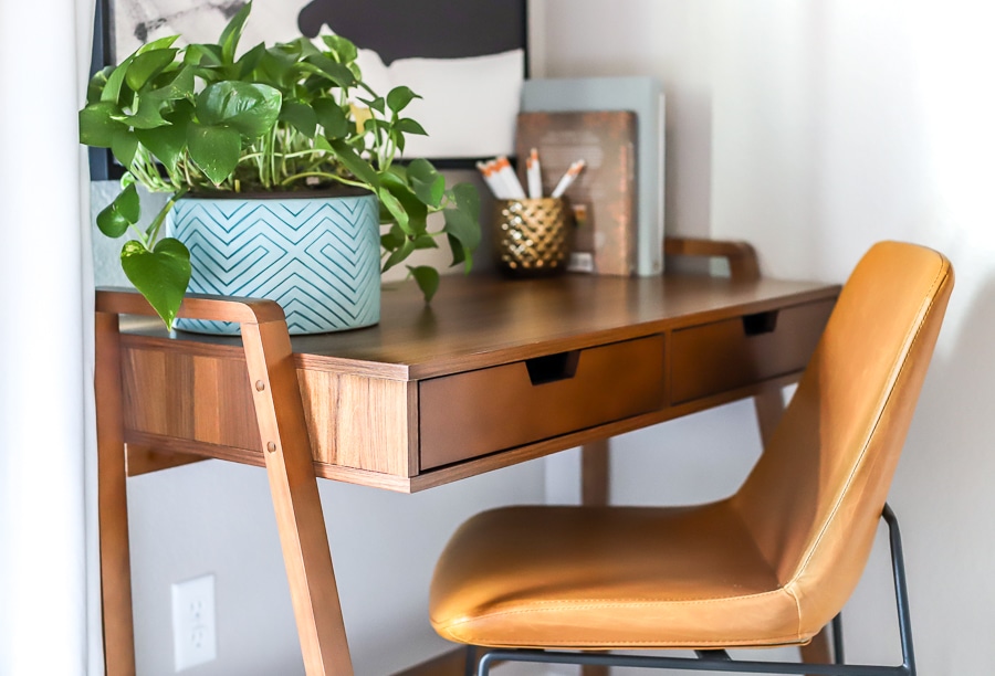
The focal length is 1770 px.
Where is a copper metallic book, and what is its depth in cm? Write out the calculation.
Position in the image: (593, 183)
Endpoints: (565, 113), (624, 274)
Apparent size = sqrt((624 - 565)^2 + (274 - 113)^2) = 171 px
Real size: about 23.7 cm
Depth = focal length * real size / apparent size = 1770 * 23.7 / 171 = 245.3 cm
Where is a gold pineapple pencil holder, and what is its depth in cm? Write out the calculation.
Position in the image: (532, 235)
Endpoints: (527, 276), (536, 198)
Apparent size = sqrt((536 - 527)^2 + (276 - 198)^2) = 79 px
Real size: about 10.8 cm
Depth = focal length * real size / apparent size = 1770 * 10.8 / 79 = 242.0 cm
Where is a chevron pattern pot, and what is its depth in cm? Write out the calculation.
Position in the image: (284, 257)
Endpoints: (171, 233), (379, 273)
Apparent size = sqrt((379 - 171)^2 + (273 - 233)^2) = 212 px
Real size: about 22.7 cm
Depth = focal length * real size / apparent size = 1770 * 22.7 / 212 = 189.5 cm
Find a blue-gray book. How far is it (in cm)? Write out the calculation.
Position in the image: (646, 143)
Endpoints: (586, 78), (661, 271)
Apparent size = sqrt((661 - 586)^2 + (271 - 78)^2) = 207 px
Real size: about 28.3 cm
Depth = focal length * real size / apparent size = 1770 * 28.3 / 207 = 242.0 cm
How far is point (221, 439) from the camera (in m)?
1.88
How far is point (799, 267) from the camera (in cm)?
241.4
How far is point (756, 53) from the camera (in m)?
2.42
